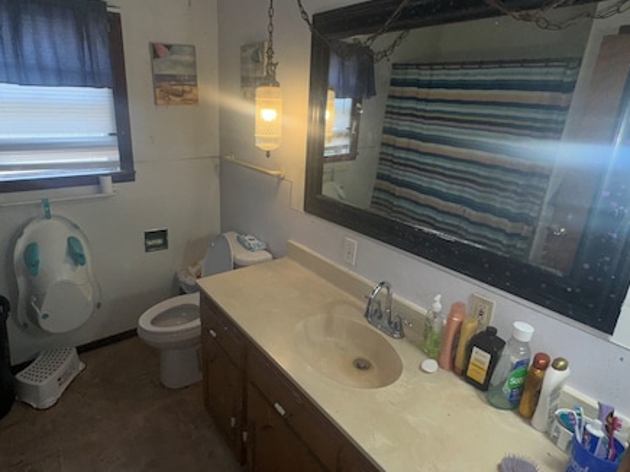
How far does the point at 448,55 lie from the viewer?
1143mm

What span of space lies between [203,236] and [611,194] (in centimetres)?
221

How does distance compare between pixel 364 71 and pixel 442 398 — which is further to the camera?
pixel 364 71

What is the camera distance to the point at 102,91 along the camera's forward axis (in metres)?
1.88

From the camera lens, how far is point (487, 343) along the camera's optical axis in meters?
1.09

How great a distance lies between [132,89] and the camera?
6.37ft

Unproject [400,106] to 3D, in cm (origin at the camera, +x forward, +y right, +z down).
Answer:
(131, 30, -47)

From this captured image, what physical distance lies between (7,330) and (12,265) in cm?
37

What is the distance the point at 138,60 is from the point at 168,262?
1.28 m

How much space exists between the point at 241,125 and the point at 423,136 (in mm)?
1234

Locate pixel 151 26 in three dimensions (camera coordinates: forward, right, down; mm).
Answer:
(1900, -929, -1182)

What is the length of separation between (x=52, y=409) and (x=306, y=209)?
1.71 m

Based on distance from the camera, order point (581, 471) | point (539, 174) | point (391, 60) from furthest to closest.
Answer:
point (391, 60) → point (539, 174) → point (581, 471)

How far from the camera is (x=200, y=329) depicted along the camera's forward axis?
1.80m

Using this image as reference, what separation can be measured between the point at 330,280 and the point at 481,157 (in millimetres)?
810

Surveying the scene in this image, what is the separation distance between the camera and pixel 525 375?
1.05 m

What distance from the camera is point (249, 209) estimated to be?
217cm

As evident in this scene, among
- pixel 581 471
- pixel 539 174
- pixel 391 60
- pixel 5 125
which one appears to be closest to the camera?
pixel 581 471

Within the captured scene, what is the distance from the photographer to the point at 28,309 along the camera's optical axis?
187 cm

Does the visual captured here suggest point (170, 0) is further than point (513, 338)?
Yes

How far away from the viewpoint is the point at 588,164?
0.92 m

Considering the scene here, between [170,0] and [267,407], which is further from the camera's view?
[170,0]

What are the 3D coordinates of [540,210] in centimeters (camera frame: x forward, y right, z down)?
(103, 60, -7)
